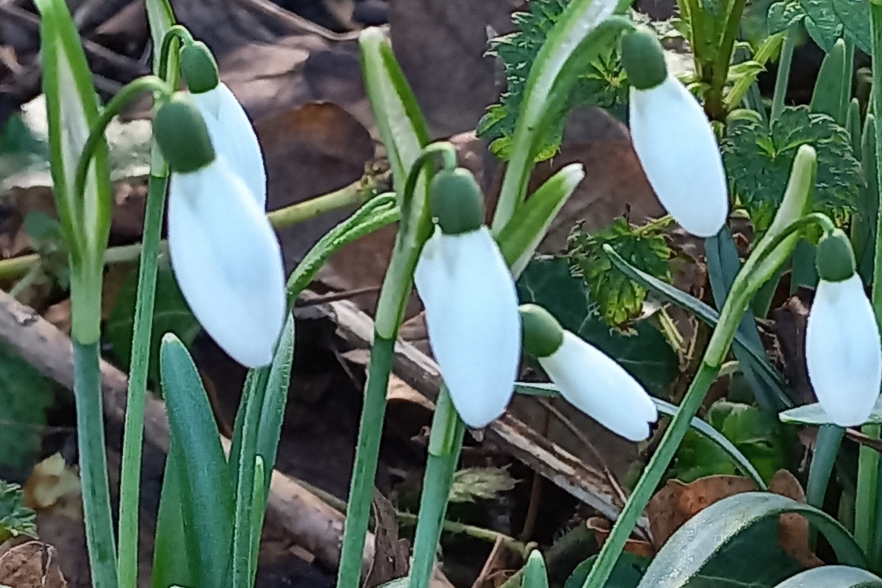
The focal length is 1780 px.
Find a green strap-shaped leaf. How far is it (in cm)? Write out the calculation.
Pixel: (669, 412)
Edges: (517, 382), (767, 487)
Span in the image = sqrt((767 - 517)^2 + (487 - 382)^2) = 271 px
Actual span: about 3.4 cm
Depth = focal length * actual span / span in the image = 1780 * 3.4 / 271 = 22.3 cm
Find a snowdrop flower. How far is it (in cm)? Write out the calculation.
Pixel: (220, 236)
Edges: (179, 94), (260, 366)
Span in the image = sqrt((260 - 179)^2 + (366 - 94)^2) = 284 px
Actual span: about 2.4 cm
Depth = focal length * actual span / span in the image = 1780 * 2.4 / 284 = 15.0 cm
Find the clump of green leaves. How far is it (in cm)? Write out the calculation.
Pixel: (775, 160)
Edges: (721, 152), (861, 174)
Span in the image = sqrt((861 - 721)^2 + (174 - 152)^2) = 142 px
Actual span: about 1.9 cm
Depth = focal length * actual span / span in the image = 1780 * 1.9 / 142 = 23.8 cm
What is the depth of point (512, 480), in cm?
27.8
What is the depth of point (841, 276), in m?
0.166
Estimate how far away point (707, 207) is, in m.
0.162
